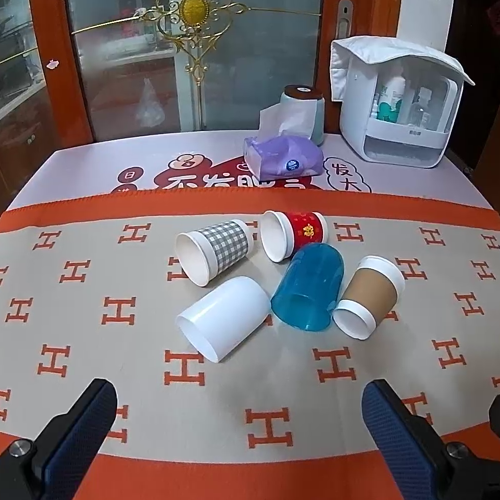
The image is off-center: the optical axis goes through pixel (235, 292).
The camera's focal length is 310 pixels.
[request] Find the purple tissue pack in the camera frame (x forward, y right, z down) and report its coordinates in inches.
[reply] (21.2, 3.5, -10.3)
